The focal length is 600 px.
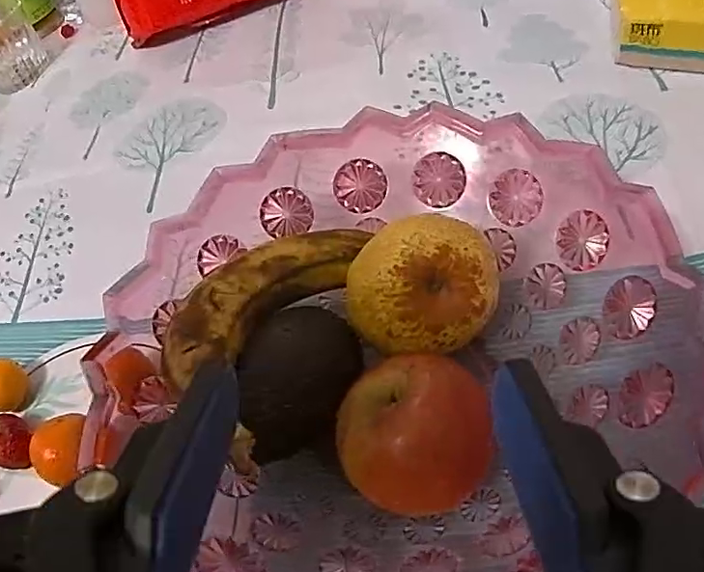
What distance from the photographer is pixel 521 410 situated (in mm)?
107

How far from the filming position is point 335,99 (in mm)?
438

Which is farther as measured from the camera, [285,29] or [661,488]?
[285,29]

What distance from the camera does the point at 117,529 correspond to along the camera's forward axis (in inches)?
2.96

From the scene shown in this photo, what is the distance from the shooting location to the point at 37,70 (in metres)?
0.59

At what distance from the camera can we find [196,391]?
108mm

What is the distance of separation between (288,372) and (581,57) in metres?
0.34

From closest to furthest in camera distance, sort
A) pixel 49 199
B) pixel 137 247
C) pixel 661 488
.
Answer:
pixel 661 488 < pixel 137 247 < pixel 49 199

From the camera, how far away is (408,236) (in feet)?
0.85

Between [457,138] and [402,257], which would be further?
[457,138]

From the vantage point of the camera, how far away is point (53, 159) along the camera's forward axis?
1.570ft

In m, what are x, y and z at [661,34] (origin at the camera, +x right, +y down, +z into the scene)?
(0.227, -0.179, 0.360)

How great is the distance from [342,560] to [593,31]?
0.43 metres

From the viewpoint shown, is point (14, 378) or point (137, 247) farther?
point (137, 247)

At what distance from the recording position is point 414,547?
0.775 ft

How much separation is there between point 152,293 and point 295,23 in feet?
1.13

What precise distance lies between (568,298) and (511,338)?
3.6 cm

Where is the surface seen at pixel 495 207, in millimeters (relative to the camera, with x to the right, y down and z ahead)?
(76, -40, 302)

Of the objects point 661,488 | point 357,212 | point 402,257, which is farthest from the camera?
point 357,212

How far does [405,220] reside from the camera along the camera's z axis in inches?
10.54

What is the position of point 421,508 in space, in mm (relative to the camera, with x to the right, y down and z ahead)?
(28, 92, 229)

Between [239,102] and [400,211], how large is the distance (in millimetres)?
214

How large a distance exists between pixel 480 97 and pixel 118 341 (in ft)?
0.98
